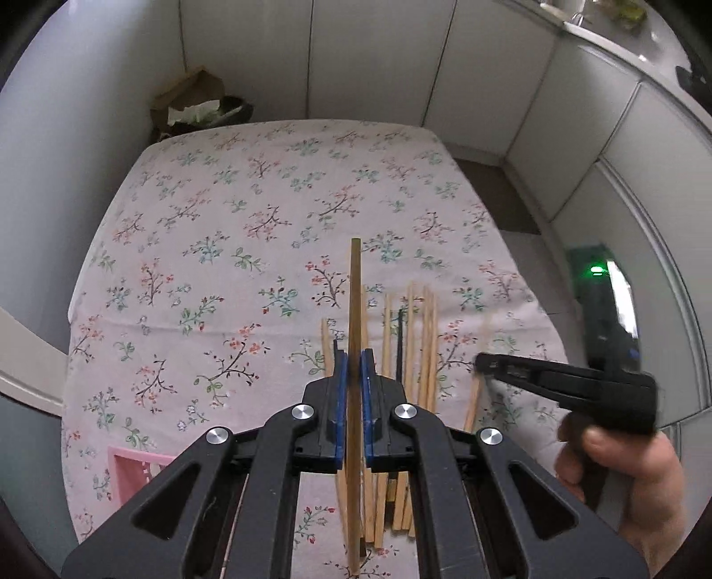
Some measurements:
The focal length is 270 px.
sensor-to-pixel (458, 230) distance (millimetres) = 330
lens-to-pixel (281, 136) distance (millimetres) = 388
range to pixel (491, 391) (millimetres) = 229
